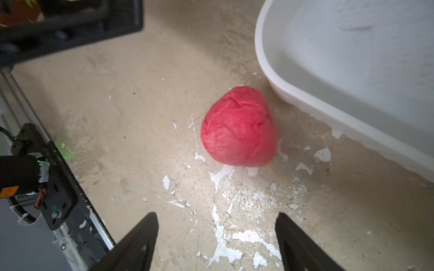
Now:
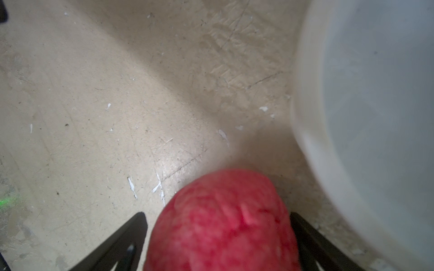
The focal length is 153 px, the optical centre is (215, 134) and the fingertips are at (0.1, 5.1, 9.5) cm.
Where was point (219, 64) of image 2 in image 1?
[229, 51]
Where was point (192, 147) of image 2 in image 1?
[213, 99]
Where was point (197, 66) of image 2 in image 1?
[217, 53]
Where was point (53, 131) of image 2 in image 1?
[124, 98]
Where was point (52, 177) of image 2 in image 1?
[121, 127]
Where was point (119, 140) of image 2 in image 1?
[168, 99]
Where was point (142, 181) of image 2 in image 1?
[181, 122]
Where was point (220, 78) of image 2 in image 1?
[230, 59]
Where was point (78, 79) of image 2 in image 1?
[144, 65]
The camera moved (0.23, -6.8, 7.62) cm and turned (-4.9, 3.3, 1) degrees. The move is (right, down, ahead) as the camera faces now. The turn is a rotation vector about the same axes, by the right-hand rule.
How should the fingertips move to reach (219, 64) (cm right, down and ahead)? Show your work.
In image 1: (229, 51)
Lens distortion: small, but non-square pixels can throw off triangulation
Estimated depth ≈ 10.9 cm
Right of the camera ≈ 0.2 cm
Down from the camera ≈ -4.7 cm
Offset = (right, down, depth) − fingertips = (0.2, -4.7, 10.9) − (0.1, 5.1, 9.5) = (0.1, -9.8, 1.4) cm
Between the fingers? no
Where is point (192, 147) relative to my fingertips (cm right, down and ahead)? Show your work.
In image 1: (213, 99)
Lens distortion: small
With the camera's turn undone = (213, 99) rotated by (4.9, -3.3, -1) degrees = (203, 85)
Shift in y = 85 − 147 = -62 px
Pixels from centre = 85 − 134 = -49 px
Depth = (focal length × move down − pixels from centre × move ahead) / shift = (153 × (-6.8) − (-49) × 7.62) / (-62) = (-1040.4 − (-373.38)) / (-62) = -667.02 / (-62) = 10.8 cm
Right of the camera = (x − centre x) × depth / focal length = (192 − 215) × 10.8 / 153 = -1.6 cm
Down from the camera = (y − centre y) × depth / focal length = (147 − 134) × 10.8 / 153 = 0.9 cm
Offset = (right, down, depth) − fingertips = (-1.6, 0.9, 10.8) − (0.1, 5.1, 9.5) = (-1.7, -4.2, 1.3) cm
Between the fingers? no
